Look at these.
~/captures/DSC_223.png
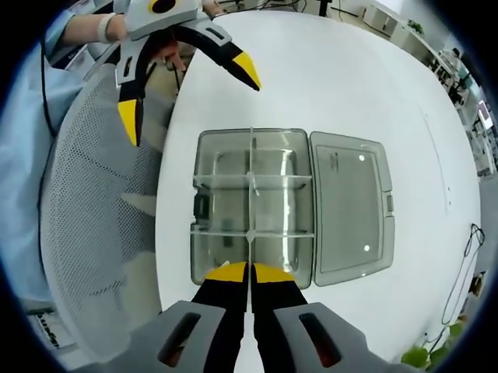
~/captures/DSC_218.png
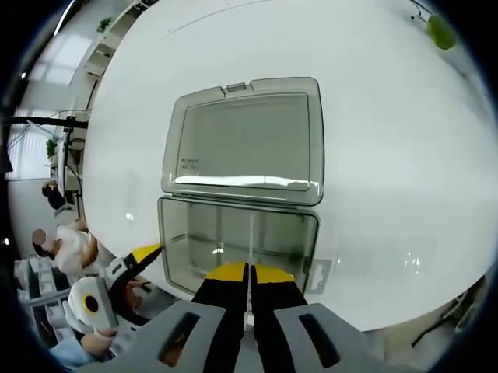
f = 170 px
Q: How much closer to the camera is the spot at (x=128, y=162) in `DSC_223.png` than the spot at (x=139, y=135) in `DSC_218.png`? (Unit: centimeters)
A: 3.7
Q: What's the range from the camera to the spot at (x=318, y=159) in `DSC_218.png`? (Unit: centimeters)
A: 12.0
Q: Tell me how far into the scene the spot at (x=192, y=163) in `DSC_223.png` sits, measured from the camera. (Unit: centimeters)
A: 21.2
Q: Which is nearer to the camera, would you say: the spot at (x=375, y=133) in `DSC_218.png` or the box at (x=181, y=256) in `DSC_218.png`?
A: spot at (x=375, y=133) in `DSC_218.png`
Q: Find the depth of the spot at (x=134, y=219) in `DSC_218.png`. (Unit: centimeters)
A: 25.3
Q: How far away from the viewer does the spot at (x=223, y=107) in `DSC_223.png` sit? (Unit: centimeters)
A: 22.6
